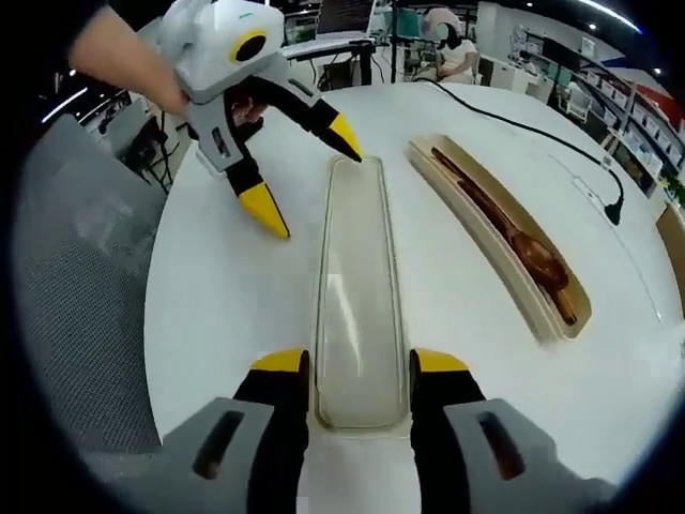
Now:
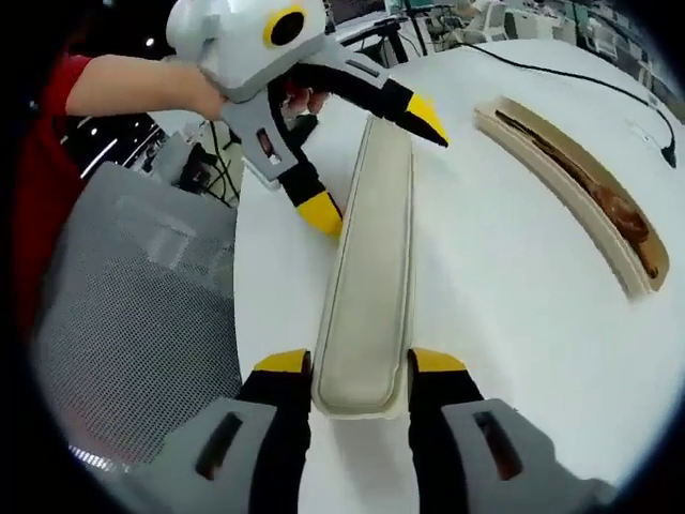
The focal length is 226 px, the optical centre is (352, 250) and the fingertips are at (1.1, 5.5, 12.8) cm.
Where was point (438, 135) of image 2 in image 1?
[353, 152]
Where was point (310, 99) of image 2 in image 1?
[253, 107]
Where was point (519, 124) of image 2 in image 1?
[452, 164]
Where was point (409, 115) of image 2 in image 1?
[330, 131]
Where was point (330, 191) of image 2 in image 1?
[267, 183]
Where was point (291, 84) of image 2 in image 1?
[242, 92]
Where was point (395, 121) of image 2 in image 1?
[319, 136]
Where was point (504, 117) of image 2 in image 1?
[440, 154]
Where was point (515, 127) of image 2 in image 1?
[446, 166]
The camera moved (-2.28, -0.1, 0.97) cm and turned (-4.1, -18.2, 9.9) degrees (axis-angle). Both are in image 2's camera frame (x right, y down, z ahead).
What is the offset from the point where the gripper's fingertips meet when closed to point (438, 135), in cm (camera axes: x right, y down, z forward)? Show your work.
In image 1: (353, 152)
Lens distortion: too large to triangulate
Depth by eye ≈ 14.8 cm
Right of the camera ≈ 6.5 cm
Down from the camera ≈ -8.8 cm
Offset = (right, down, depth) - fingertips = (6.5, -8.8, 14.8) - (1.1, 5.5, 12.8) = (5.4, -14.3, 2.0) cm
Would the fingertips close on that exact spot? no
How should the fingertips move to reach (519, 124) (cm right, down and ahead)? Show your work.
In image 1: (452, 164)
Lens distortion: too large to triangulate
Depth by eye ≈ 15.9 cm
Right of the camera ≈ 17.4 cm
Down from the camera ≈ -13.1 cm
Offset = (right, down, depth) - fingertips = (17.4, -13.1, 15.9) - (1.1, 5.5, 12.8) = (16.3, -18.6, 3.1) cm
Would the fingertips close on that exact spot? no
